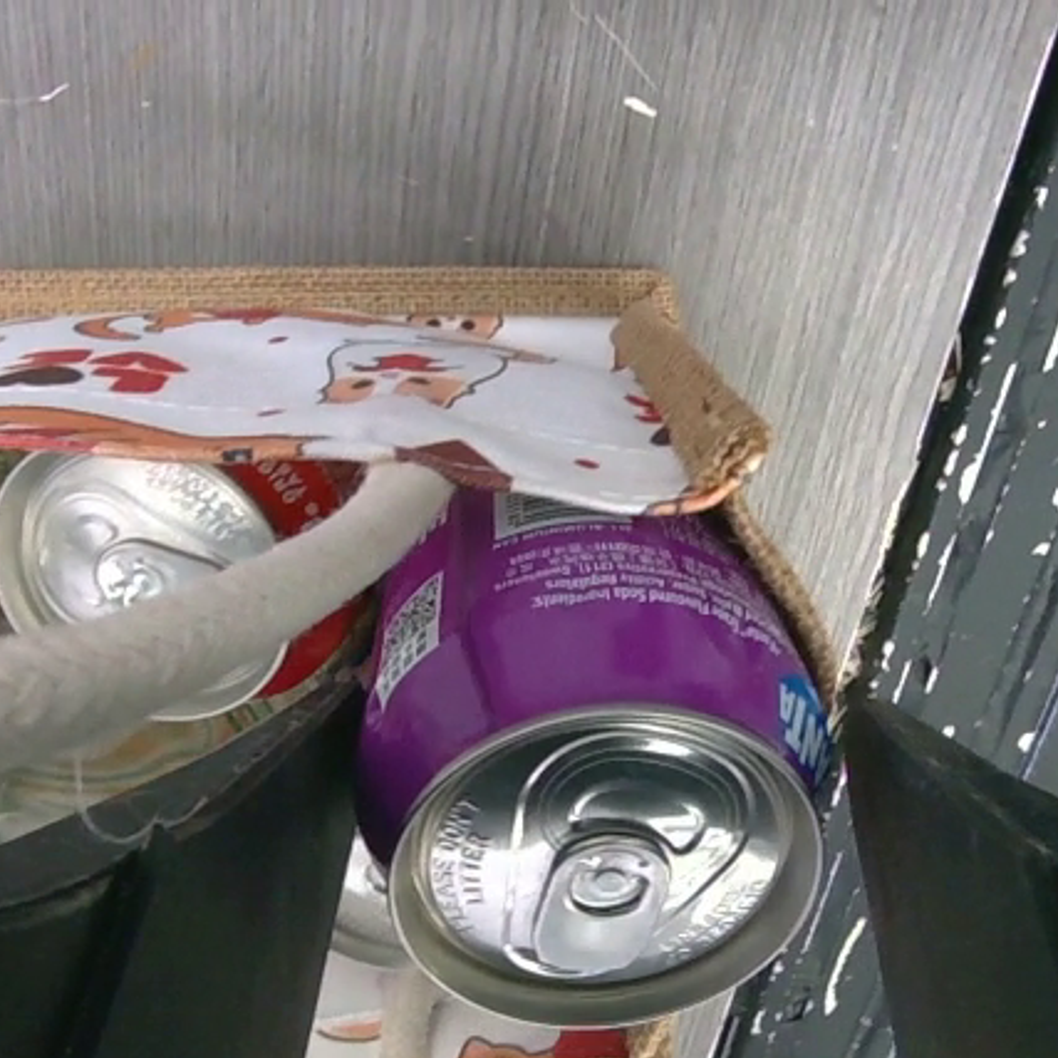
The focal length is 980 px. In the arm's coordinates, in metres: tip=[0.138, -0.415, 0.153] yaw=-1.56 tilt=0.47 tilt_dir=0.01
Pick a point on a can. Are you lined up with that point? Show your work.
Can: at (595, 732)
Spot straight below the gripper: (604, 709)
Offset right in the image: about 0.000 m
Offset up in the image: about 0.017 m (measured in the arm's xy plane; from this camera angle, the point appears below the landing spot)
Image right, in the arm's axes = (cos(yaw), sin(yaw)) = (cos(-1.56), sin(-1.56)) = (0.011, -1.000)
Image up, in the arm's axes = (-sin(yaw), cos(yaw)) = (1.000, 0.011)
Move = offset right * image right + offset up * image up = 0.000 * (0.011, -1.000) + 0.017 * (1.000, 0.011) = (0.017, 0.000) m
New position = tip + move = (0.138, -0.415) + (0.017, 0.000) = (0.155, -0.415) m
Distance to move = sqrt(0.017^2 + 0.000^2) = 0.017 m
Lined up (within 0.02 m)? 0.017 < 0.02, so yes
